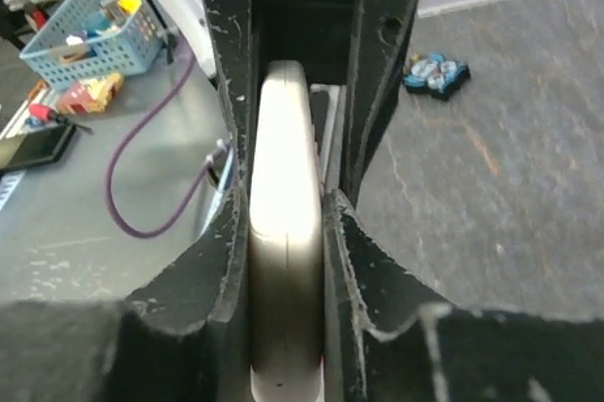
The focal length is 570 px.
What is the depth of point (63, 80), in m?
0.918
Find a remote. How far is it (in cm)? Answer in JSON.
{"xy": [283, 264], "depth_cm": 10.9}
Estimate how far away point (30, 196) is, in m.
0.753
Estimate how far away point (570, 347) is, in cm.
3.3
